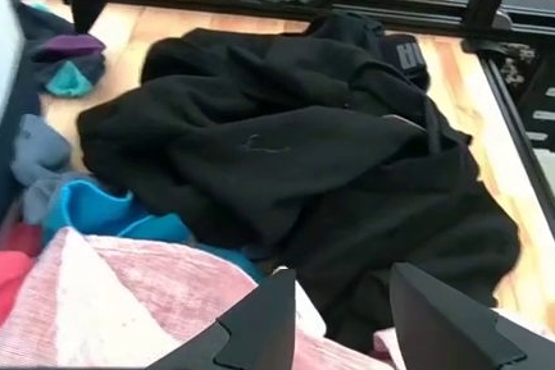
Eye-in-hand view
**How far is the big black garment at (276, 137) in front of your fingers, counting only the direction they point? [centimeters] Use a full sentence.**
Along where the gripper points, the separation between its tips and the big black garment at (276, 137) is 18.6 centimeters.

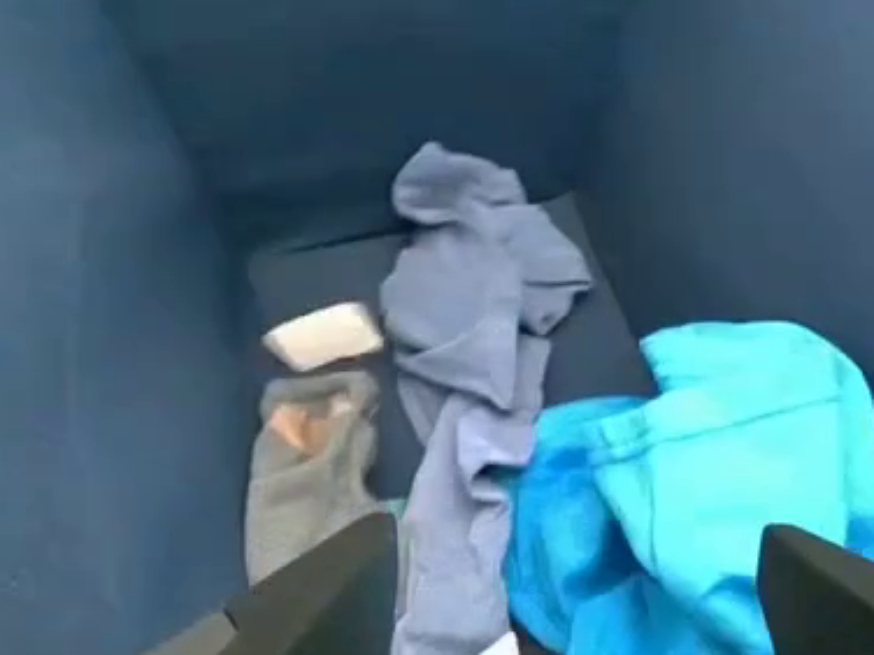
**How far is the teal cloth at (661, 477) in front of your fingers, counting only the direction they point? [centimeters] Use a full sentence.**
Along where the gripper points, the separation between its tips and the teal cloth at (661, 477) is 12.0 centimeters.

